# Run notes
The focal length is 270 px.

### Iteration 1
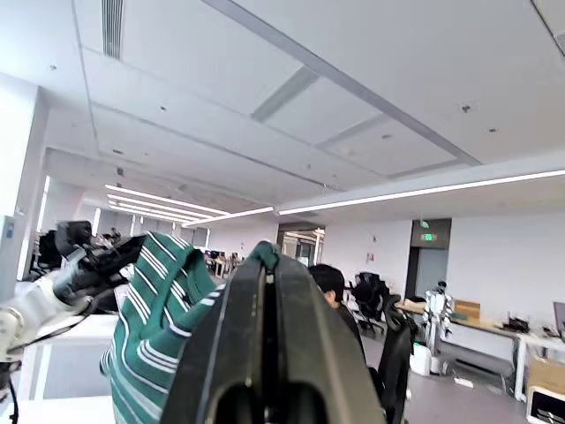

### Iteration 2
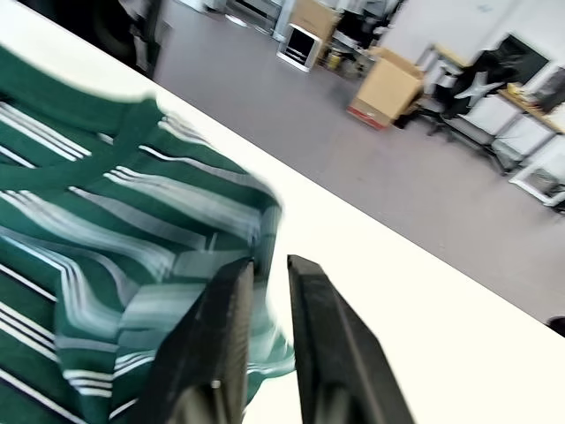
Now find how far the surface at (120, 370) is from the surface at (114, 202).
approx. 4.3 inches

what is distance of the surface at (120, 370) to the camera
approx. 5.4 inches

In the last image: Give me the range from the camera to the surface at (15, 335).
approx. 5.4 inches

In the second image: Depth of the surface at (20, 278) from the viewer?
approx. 5.9 inches

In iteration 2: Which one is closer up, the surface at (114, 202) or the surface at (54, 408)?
the surface at (54, 408)

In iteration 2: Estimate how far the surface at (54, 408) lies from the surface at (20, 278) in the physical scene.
approx. 2.9 inches

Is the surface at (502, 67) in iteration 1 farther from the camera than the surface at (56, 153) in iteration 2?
yes

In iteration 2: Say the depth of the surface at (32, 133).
approx. 7.7 inches

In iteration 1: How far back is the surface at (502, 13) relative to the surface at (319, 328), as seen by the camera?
approx. 46.8 inches

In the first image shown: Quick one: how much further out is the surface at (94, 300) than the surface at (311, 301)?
approx. 12.4 inches

